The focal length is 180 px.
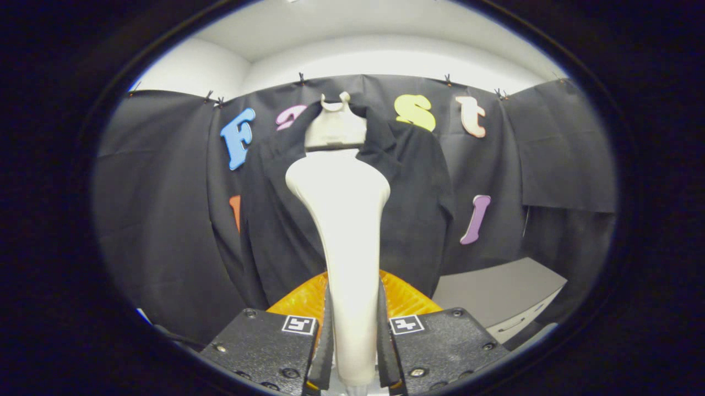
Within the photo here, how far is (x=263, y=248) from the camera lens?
285 mm

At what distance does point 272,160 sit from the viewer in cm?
28.5

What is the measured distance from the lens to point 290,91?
0.74 metres

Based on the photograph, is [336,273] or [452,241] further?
[452,241]

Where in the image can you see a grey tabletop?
(495, 294)

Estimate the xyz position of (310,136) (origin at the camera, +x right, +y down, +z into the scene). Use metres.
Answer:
(-0.092, -0.142, 0.318)

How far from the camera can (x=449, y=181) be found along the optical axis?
0.30 meters

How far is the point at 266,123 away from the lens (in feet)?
2.45

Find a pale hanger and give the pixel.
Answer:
(336, 126)

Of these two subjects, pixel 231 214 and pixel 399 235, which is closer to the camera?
pixel 399 235

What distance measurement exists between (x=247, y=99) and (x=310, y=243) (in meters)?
1.05

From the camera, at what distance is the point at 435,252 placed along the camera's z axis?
0.29m

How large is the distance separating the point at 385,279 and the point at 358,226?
51mm

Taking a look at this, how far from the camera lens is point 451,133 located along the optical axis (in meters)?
0.72

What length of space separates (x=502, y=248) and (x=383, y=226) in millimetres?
1005

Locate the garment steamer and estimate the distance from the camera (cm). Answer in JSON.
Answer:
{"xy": [344, 236], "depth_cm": 11.5}

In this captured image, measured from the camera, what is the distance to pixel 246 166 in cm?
29.8

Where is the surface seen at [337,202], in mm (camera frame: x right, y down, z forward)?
(-14, 2, 124)

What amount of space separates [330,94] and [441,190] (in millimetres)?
793

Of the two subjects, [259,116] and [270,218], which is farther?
[259,116]

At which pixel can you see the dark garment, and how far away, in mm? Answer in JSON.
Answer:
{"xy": [418, 209], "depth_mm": 284}
